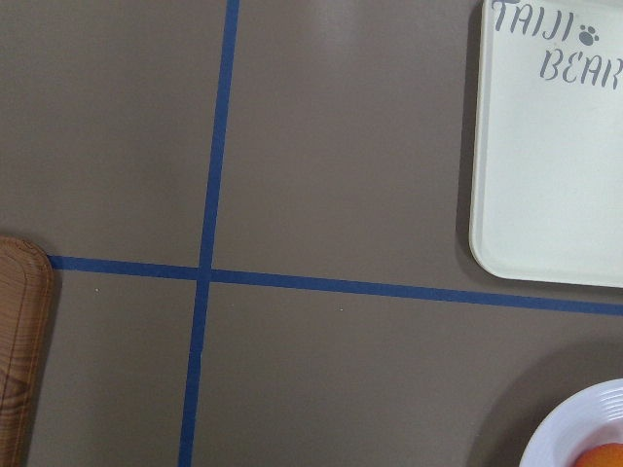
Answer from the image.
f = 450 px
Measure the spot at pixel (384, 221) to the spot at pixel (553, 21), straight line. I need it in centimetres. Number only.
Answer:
24.4
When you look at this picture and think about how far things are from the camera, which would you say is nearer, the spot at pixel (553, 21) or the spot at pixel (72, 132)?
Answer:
spot at pixel (72, 132)
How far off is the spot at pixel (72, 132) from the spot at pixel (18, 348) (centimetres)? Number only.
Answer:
16.6
